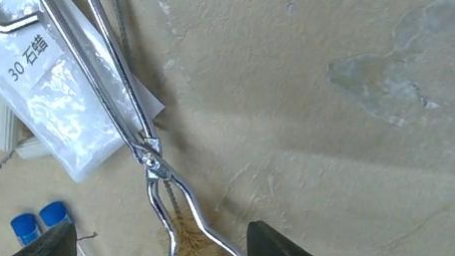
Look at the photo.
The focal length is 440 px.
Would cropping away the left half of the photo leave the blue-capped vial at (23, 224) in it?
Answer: no
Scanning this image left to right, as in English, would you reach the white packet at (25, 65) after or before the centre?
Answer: before
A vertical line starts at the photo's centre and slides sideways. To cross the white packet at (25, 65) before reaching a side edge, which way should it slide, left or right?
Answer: left
